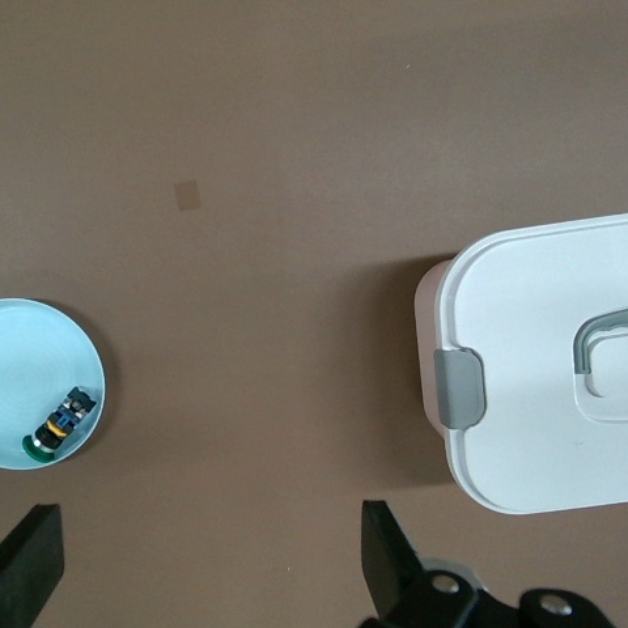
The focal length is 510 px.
Q: What's the sideways correction so the jaws line up with the grey latch at x=459, y=376?
A: For the grey latch at x=459, y=376: 17.7 centimeters right.
Q: Give the depth of the grey latch at x=459, y=376 relative to the camera.
A: Maybe 39.9 centimeters.
